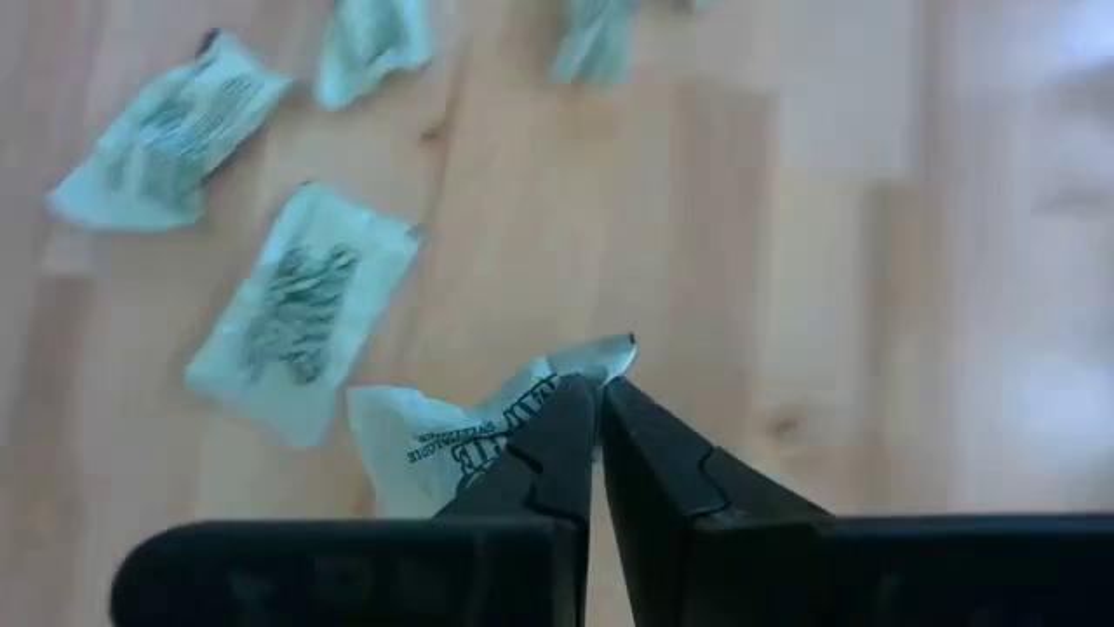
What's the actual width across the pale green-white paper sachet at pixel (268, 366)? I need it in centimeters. 3.2 cm
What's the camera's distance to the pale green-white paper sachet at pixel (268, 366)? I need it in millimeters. 134 mm
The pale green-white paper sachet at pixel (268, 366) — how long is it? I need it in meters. 0.056 m
